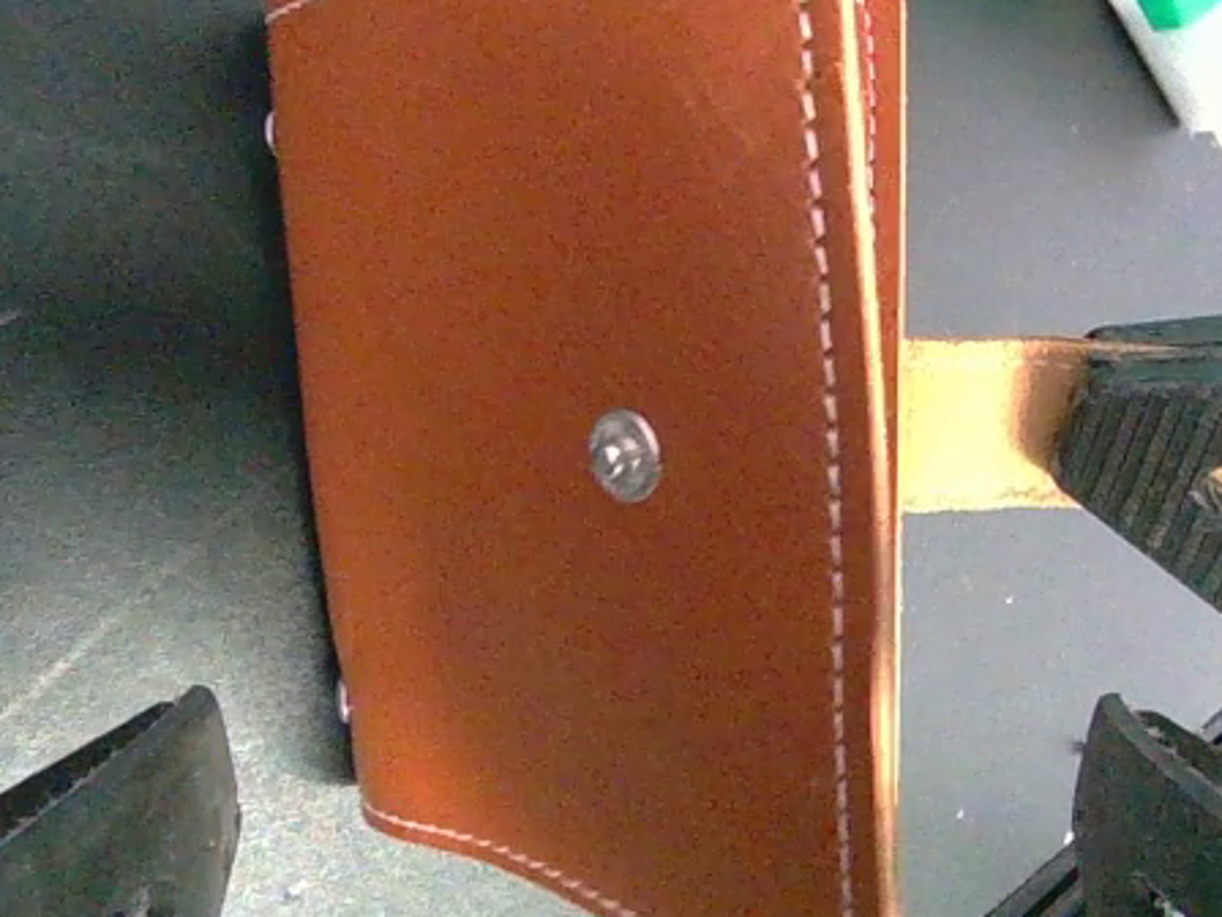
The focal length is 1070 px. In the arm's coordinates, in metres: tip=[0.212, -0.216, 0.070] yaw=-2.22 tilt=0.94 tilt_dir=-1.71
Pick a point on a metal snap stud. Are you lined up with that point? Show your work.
Metal snap stud: at (626, 451)
Where the gripper would land if it went straight down: (546, 726)
Gap right in the image ≈ 0.001 m
Gap up in the image ≈ 0.027 m
Image right, in the arm's axes = (cos(yaw), sin(yaw)) = (cos(-2.22), sin(-2.22)) = (-0.605, -0.797)
Image up, in the arm's axes = (-sin(yaw), cos(yaw)) = (0.797, -0.605)
Move = gap right × image right + gap up × image up = 0.001 × (-0.605, -0.797) + 0.027 × (0.797, -0.605) = (0.021, -0.017) m
Target = tip + move = (0.212, -0.216) + (0.021, -0.017) = (0.233, -0.233) m
Length of the move = √(0.021² + (-0.017)²) = 0.027 m
Lined up (within 0.02 m)? 0.027 ≥ 0.02, so no
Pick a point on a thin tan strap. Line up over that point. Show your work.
Thin tan strap: at (975, 427)
Where the gripper would land if it went straight down: (546, 726)
Gap right in the image ≈ 0.043 m
Gap up in the image ≈ 0.028 m
Image right, in the arm's axes = (cos(yaw), sin(yaw)) = (cos(-2.22), sin(-2.22)) = (-0.605, -0.797)
Image up, in the arm's axes = (-sin(yaw), cos(yaw)) = (0.797, -0.605)
Move = gap right × image right + gap up × image up = 0.043 × (-0.605, -0.797) + 0.028 × (0.797, -0.605) = (-0.004, -0.051) m
Target = tip + move = (0.212, -0.216) + (-0.004, -0.051) = (0.208, -0.267) m
Length of the move = √((-0.004)² + (-0.051)²) = 0.051 m
Lined up before the move (within 0.02 m)? 0.051 ≥ 0.02, so no
